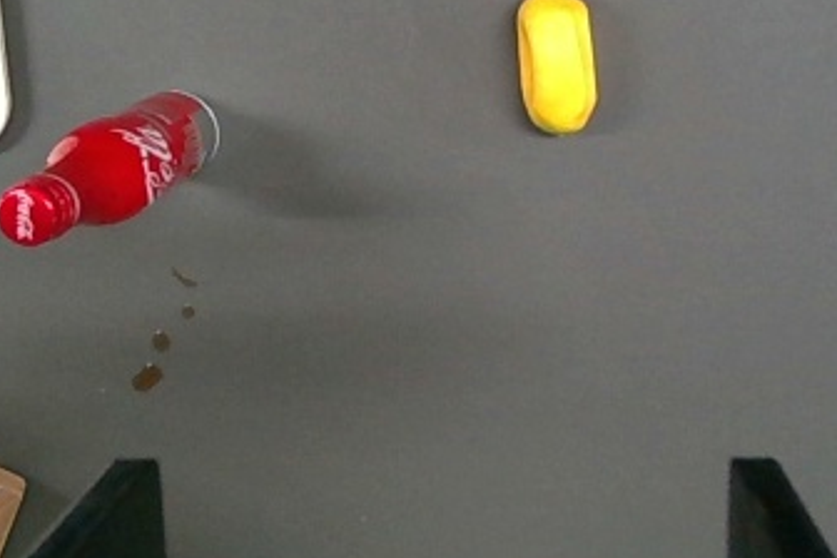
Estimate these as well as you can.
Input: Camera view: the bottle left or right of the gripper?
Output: left
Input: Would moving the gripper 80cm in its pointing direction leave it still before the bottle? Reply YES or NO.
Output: NO
